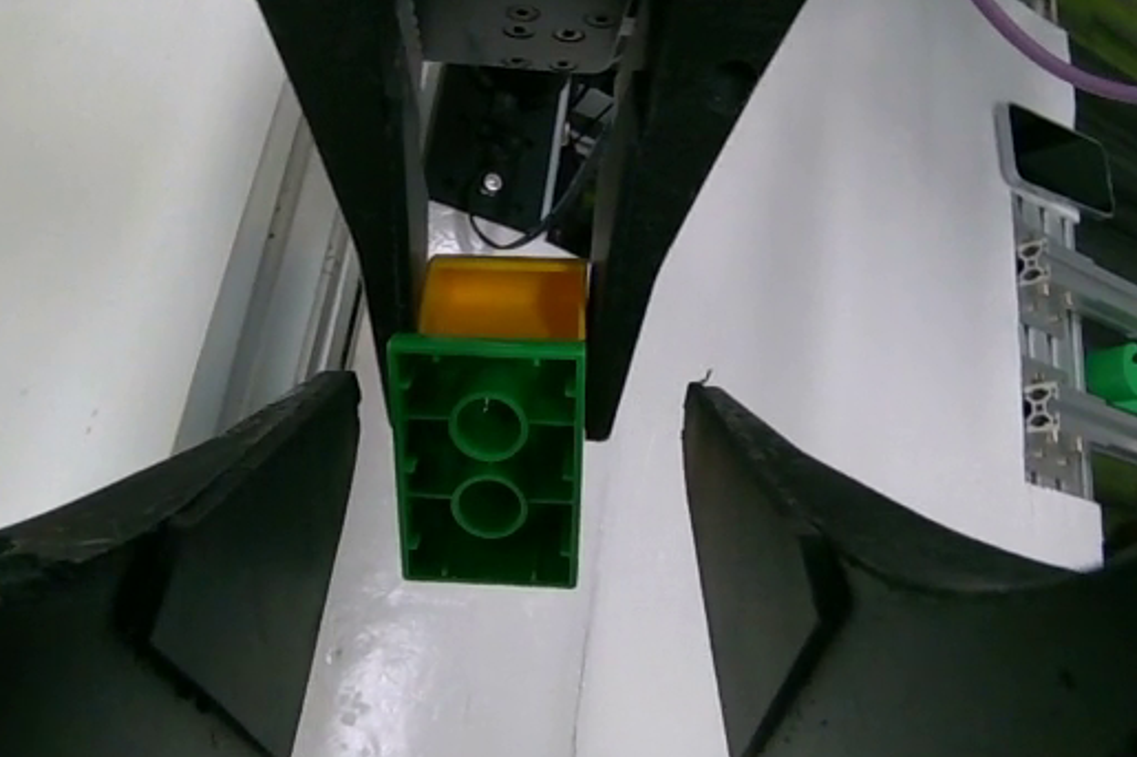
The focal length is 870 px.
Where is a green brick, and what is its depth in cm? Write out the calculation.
Position in the image: (489, 413)
Edge pixels: (395, 456), (581, 465)
Span in the image = √((581 − 395)² + (465 − 456)²) = 186 px
True span ≈ 3.2 cm
Distance from the camera = focal length × true span / span in the image = 870 × 3.2 / 186 = 15.0 cm
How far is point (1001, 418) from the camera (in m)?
0.637
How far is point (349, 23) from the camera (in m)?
0.120
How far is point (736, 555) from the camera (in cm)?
10.4
